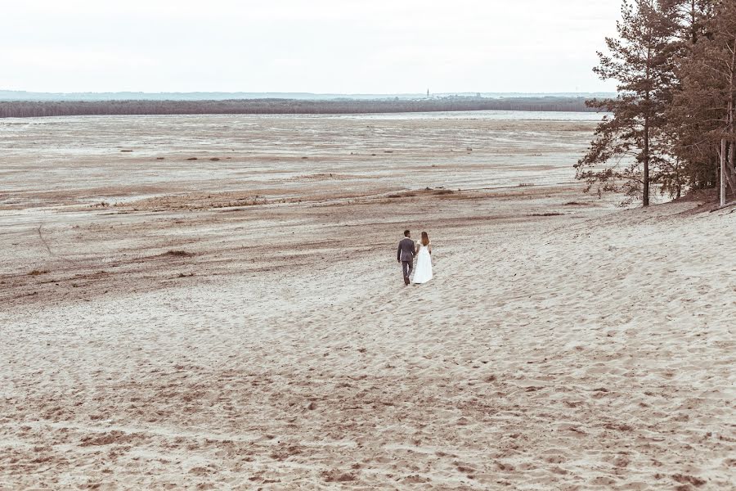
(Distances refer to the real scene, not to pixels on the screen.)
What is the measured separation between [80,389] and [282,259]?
1437 centimetres

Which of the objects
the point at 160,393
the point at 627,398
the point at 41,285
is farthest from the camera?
the point at 41,285

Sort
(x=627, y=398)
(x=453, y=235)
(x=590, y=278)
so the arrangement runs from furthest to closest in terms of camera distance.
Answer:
1. (x=453, y=235)
2. (x=590, y=278)
3. (x=627, y=398)

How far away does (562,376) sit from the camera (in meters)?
13.2

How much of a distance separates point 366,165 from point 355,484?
2314 inches

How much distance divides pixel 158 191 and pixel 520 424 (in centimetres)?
4476

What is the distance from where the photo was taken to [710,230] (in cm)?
2209

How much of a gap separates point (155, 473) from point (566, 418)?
6.39 metres

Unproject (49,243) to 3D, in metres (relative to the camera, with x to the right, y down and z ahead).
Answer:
(-14.50, -0.09, 33.44)

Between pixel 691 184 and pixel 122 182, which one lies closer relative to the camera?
pixel 691 184

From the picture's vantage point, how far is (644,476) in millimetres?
9453

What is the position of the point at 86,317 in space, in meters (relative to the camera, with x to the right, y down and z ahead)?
(-8.36, 2.15, 21.80)

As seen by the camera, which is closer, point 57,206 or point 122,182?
point 57,206

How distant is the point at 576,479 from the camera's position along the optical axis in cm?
962

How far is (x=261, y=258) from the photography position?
29.7 metres

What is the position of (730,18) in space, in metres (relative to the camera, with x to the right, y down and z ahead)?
(12.76, -7.98, 25.84)

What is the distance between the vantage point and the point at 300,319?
65.6ft

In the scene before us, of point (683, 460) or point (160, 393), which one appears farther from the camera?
point (160, 393)

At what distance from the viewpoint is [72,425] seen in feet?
44.4

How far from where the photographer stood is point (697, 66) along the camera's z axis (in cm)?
2664

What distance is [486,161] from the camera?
7362 centimetres

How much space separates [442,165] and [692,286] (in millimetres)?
52528

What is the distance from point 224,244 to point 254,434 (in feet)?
68.9
